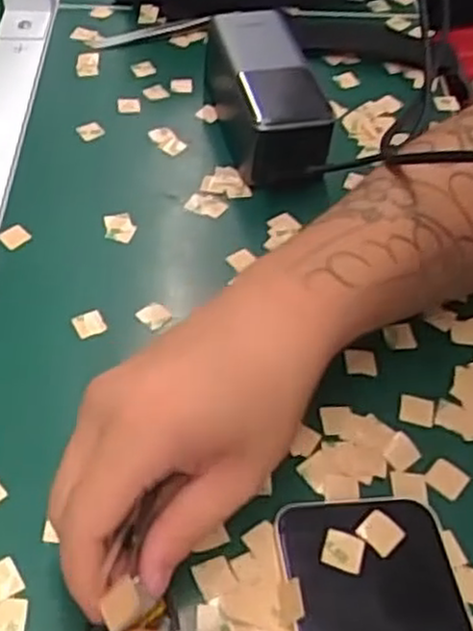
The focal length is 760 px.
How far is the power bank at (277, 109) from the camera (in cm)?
50.7
